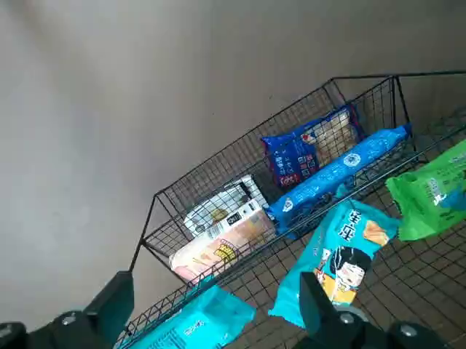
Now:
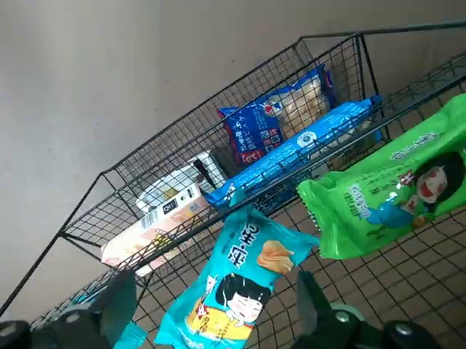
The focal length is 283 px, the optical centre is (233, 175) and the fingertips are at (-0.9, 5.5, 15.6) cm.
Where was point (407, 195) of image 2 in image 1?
out of view
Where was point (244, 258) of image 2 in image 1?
[353, 233]
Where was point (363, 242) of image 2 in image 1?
[436, 223]
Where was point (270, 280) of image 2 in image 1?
[373, 250]
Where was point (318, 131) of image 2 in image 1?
[361, 152]
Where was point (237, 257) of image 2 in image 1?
[348, 232]
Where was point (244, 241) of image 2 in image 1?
[352, 221]
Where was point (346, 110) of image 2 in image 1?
[383, 135]
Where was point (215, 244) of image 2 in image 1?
[328, 225]
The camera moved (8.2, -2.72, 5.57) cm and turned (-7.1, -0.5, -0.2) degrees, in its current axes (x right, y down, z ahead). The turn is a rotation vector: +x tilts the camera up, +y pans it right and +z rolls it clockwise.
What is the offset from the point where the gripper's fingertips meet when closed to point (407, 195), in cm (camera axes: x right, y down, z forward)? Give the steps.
Same point in image 1: out of view, so can't triangulate
Depth: about 14.2 cm
Right of the camera = (x - centre x) * depth / focal length = (407 - 233) * 14.2 / 283 = 8.7 cm
Down from the camera = (y - centre y) * depth / focal length = (195 - 175) * 14.2 / 283 = 1.0 cm
Offset = (right, down, depth) - fingertips = (8.7, 1.0, 14.2) - (-0.9, 5.5, 15.6) = (9.6, -4.5, -1.4) cm
Between the fingers? no
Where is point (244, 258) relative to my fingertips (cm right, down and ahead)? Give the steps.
Same point in image 1: (353, 233)
Lens distortion: small
Without the rotation = (353, 233) rotated by (7.1, 0.5, 0.2) degrees = (354, 198)
Parallax in x = 354 - 244 = 110 px
Pixels from centre = 354 - 233 = 121 px
Depth = (focal length * move right - pixels from centre * move ahead) / parallax = (283 * 8.2 - 121 * 5.57) / 110 = (2320.6 - 673.97) / 110 = 1646.63 / 110 = 15.0 cm
Right of the camera = (x - centre x) * depth / focal length = (244 - 233) * 15.0 / 283 = 0.6 cm
Down from the camera = (y - centre y) * depth / focal length = (258 - 175) * 15.0 / 283 = 4.4 cm
Offset = (right, down, depth) - fingertips = (0.6, 4.4, 15.0) - (-0.9, 5.5, 15.6) = (1.5, -1.1, -0.6) cm
Between the fingers? maybe
